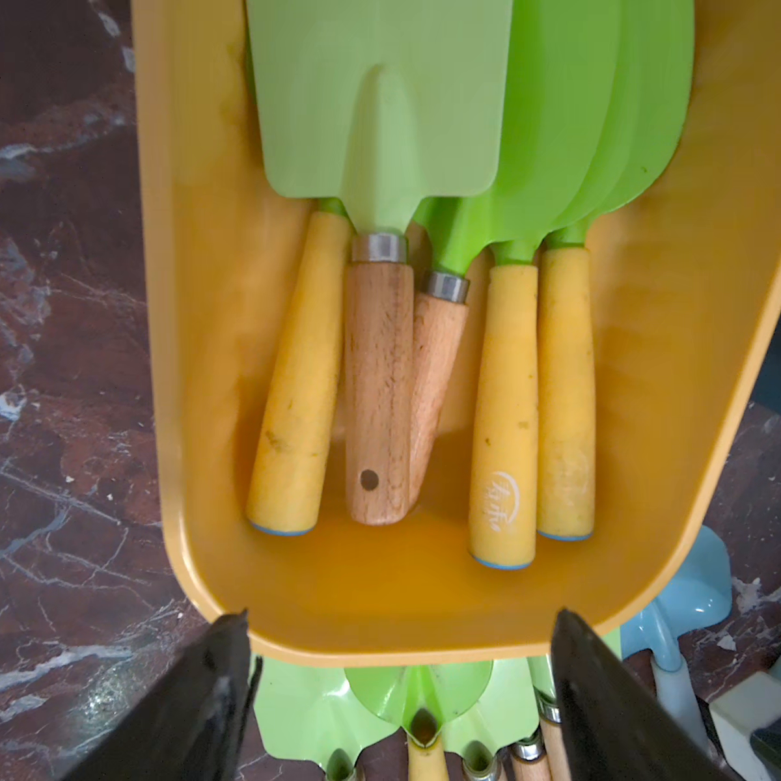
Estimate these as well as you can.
In the plane perpendicular to the gripper's axis, the tool must move to align with the yellow handle at column 293, row 443 by 1.3 inches to the left and 0.3 inches up.
The along-axis distance from the fingertips to the lime-green shovel at column 381, row 77 works out to 3.3 inches.
The gripper, to aim squarely at the lime-green shovel at column 381, row 77, must move in the image up.
With respect to the gripper tips, the lateral displacement of the lime-green shovel at column 381, row 77 is 0.2 inches to the left.
Depth-wise, along the approach, the yellow handle at column 293, row 443 lies in front of the fingers by 2.3 inches.
